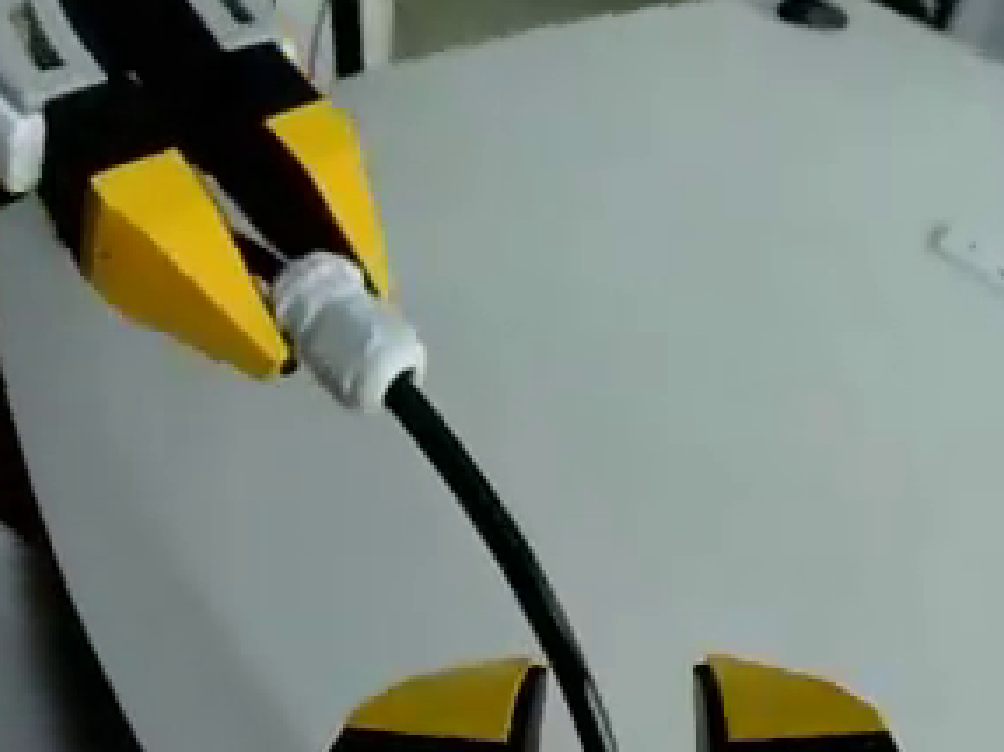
Grasp planning: width of the gland near [337, 330]? No need to be exact.
Answer: 18 millimeters.
How far does the camera sit from the gland near [337, 330]? No need to be exact.
Answer: 123 millimeters.
